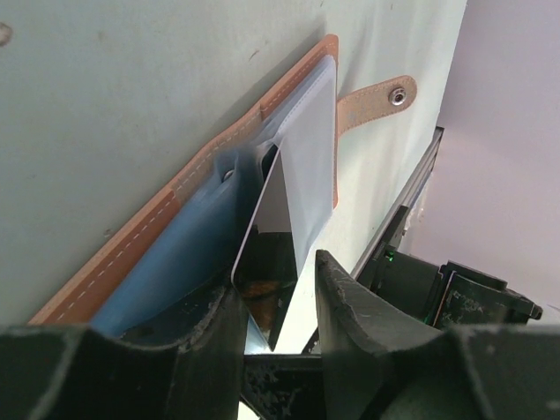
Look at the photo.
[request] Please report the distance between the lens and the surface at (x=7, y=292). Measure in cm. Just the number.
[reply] 7.6
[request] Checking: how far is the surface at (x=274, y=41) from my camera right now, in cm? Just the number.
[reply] 12.9
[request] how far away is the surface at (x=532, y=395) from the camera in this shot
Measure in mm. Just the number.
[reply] 29
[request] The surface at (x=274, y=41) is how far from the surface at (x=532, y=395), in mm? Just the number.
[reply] 125
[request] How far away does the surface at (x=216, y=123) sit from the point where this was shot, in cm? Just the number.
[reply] 11.6
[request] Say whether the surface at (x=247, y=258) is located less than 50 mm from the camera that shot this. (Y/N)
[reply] N.
